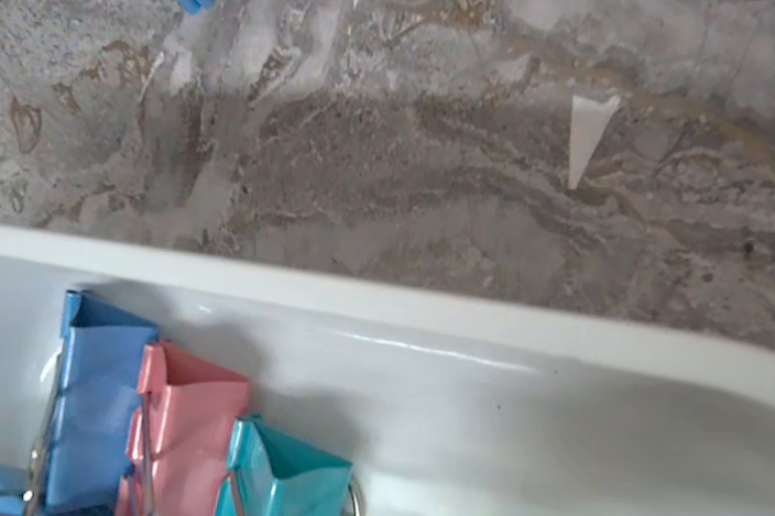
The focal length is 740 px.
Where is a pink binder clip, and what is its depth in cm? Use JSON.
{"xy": [190, 409], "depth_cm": 18.3}
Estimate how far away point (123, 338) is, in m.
0.196
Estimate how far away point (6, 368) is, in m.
0.204
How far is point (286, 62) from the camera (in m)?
0.190
